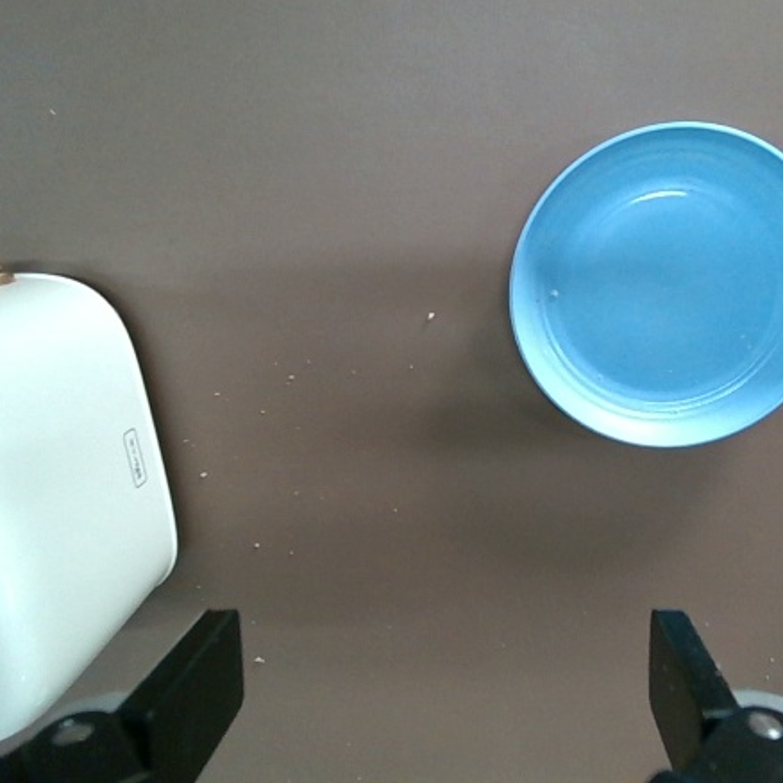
need to line the fingers up with the toaster at 22,499, which way, left or right?
[A] left [B] right
[A] left
